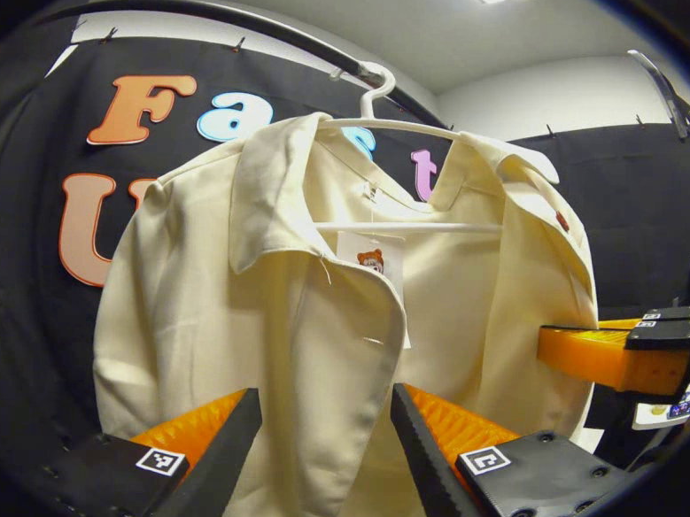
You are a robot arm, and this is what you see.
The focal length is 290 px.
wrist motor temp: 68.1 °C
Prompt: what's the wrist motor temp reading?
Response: The wrist motor temp reads 68.1 °C.

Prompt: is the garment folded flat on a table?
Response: No, it's hanging up on a hanger.

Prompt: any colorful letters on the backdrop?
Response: Yes, several.

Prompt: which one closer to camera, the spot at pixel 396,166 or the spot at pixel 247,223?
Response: The spot at pixel 247,223.

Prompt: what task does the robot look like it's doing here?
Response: It looks like it's handling a garment on a hanger, maybe hanging it up or taking it down.

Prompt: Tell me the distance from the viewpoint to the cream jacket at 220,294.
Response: 6.3in.

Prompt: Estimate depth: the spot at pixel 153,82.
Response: 21.0in.

